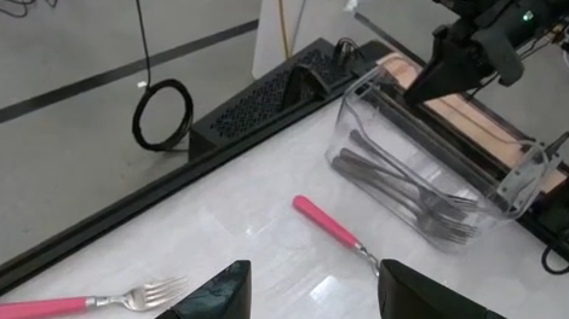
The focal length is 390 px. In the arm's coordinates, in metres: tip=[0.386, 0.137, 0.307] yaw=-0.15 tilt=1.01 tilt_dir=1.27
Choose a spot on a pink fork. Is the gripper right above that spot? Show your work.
Pink fork: at (42, 309)
Spot straight below the gripper: below the picture
Error right in the picture ≈ -0.163 m
Error up in the picture ≈ 0.097 m
Picture right, in the arm's axes = (cos(yaw), sin(yaw)) = (cos(-0.15), sin(-0.15)) = (0.989, -0.149)
Picture up, in the arm's axes = (-sin(yaw), cos(yaw)) = (0.149, 0.989)
Move = error right × picture right + error up × picture up = -0.163 × (0.989, -0.149) + 0.097 × (0.149, 0.989) = (-0.147, 0.120) m
Goal = tip + move = (0.386, 0.137) + (-0.147, 0.120) = (0.239, 0.257) m
Length of the move = √((-0.147)² + 0.120²) = 0.190 m
Lined up (within 0.02 m)? 0.190 ≥ 0.02, so no
